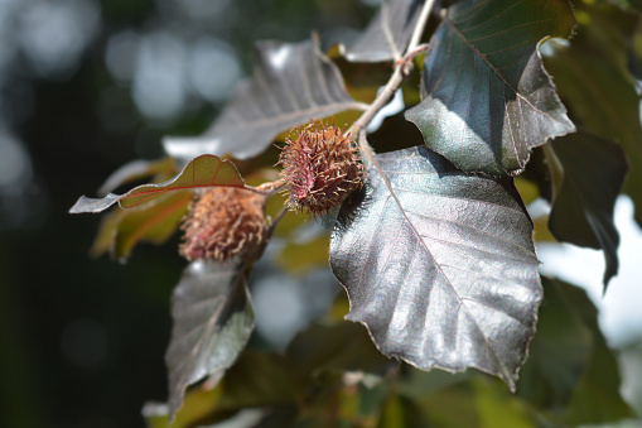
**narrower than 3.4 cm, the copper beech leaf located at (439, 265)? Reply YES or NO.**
NO

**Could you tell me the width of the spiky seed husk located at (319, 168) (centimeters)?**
2.3 cm

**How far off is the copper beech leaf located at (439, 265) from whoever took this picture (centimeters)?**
23.3 cm

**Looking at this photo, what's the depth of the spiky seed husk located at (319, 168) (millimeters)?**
249 mm

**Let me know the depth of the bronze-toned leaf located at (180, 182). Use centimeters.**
24.4 cm

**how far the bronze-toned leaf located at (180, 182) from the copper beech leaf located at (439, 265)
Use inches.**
2.8 in

